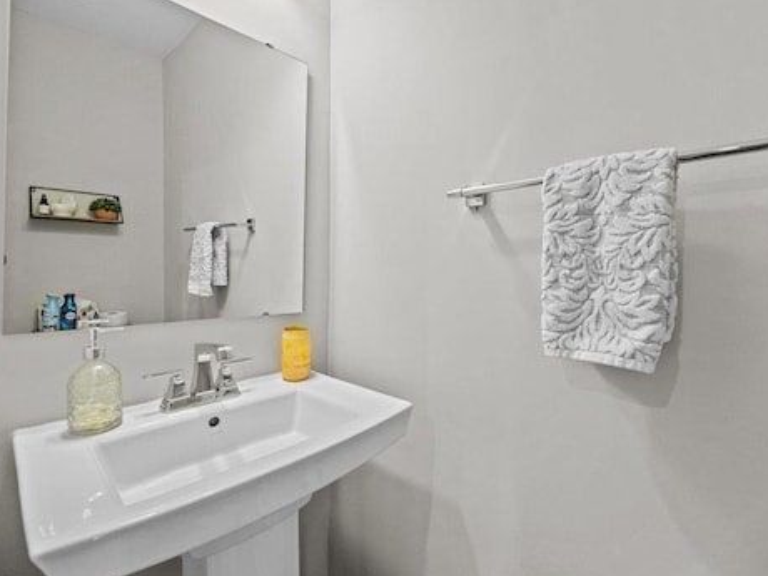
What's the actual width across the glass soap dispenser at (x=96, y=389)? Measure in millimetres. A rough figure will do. 87mm
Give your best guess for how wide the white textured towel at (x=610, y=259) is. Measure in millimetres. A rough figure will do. 190mm
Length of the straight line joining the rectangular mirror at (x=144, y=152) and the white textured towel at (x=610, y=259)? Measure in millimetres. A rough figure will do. 862mm
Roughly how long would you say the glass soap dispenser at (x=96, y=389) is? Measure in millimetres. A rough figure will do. 182mm
